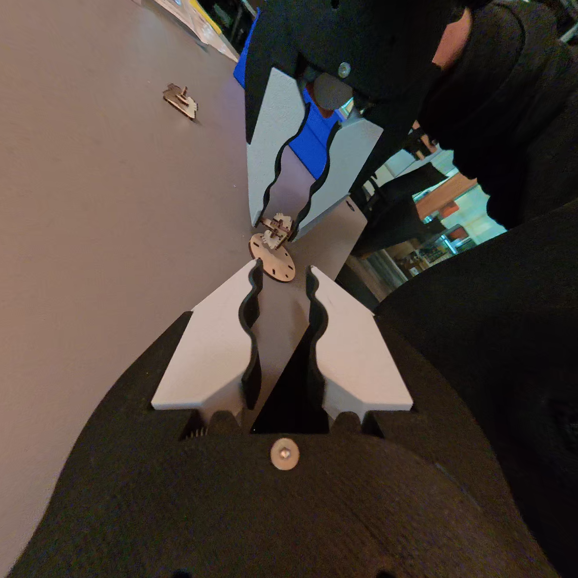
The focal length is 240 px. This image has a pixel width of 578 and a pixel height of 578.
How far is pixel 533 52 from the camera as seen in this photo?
0.191 m

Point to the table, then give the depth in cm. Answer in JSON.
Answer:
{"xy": [94, 219], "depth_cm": 12.4}

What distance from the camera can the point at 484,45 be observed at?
0.180 meters

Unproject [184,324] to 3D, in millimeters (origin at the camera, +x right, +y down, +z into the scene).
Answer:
(-38, 13, 89)

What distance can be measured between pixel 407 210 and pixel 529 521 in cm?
256.3

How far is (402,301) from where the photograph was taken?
26.2cm

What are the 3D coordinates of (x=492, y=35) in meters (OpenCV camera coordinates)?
(0.150, -0.187, 0.178)

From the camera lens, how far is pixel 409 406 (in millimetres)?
63

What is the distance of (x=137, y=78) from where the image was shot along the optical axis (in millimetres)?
224

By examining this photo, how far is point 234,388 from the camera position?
0.222 feet

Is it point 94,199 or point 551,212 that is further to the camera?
point 551,212

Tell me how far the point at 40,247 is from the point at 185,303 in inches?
2.48

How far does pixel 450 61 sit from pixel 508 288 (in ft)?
0.566

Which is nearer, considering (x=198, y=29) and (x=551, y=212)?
(x=551, y=212)

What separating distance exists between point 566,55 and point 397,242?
2.519 m

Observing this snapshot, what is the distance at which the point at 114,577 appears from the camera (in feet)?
0.119

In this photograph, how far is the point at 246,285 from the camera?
110 mm

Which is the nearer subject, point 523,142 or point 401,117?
point 401,117
